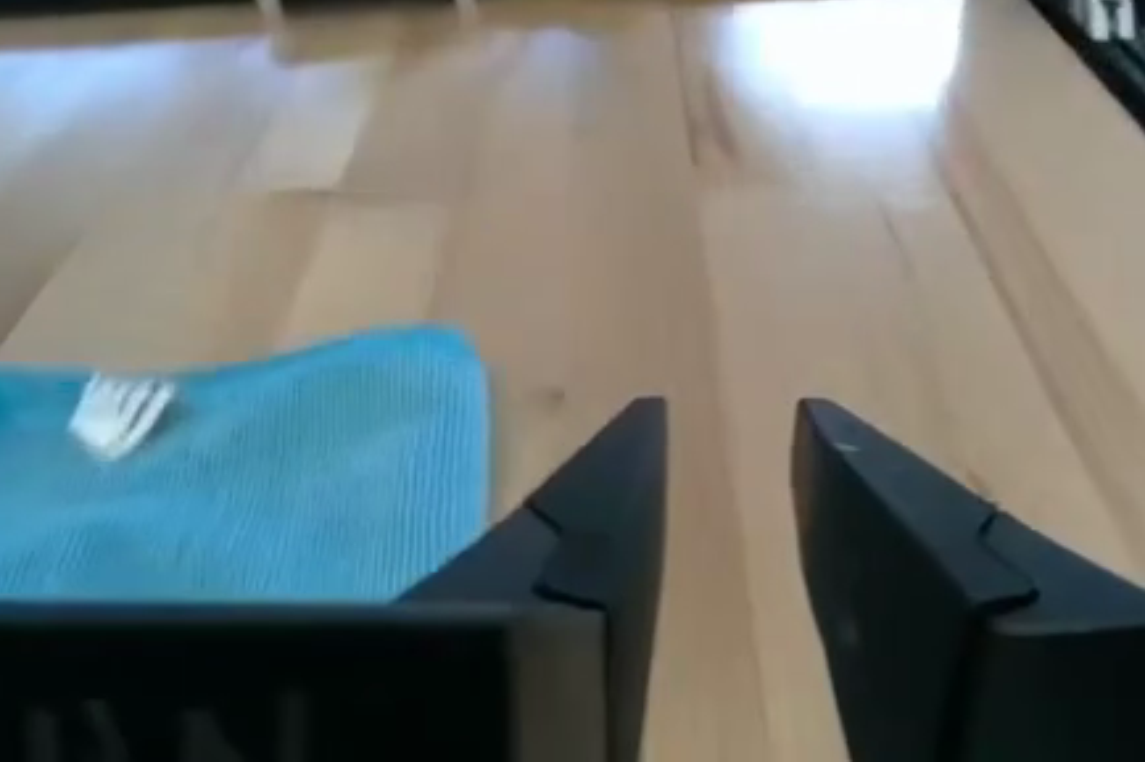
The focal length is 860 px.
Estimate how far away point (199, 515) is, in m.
0.23
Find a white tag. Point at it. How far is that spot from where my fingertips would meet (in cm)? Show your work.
Where the fingertips would meet: pixel (735, 445), depth ≈ 11.0 cm
White tag: pixel (117, 410), depth ≈ 24.8 cm
Ahead = object depth − fingertip depth = 24.8 − 11.0 = 13.8 cm
Right of the fingertips ≈ -16.8 cm
Down from the fingertips ≈ 1.4 cm
Straight-line distance = √(ahead² + right² + down²) = √(13.8² + (-16.8)² + 1.4²) = 21.8 cm
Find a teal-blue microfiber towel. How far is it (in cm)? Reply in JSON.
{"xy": [299, 494], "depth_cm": 22.9}
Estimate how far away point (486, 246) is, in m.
0.31
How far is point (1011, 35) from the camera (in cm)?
42.1
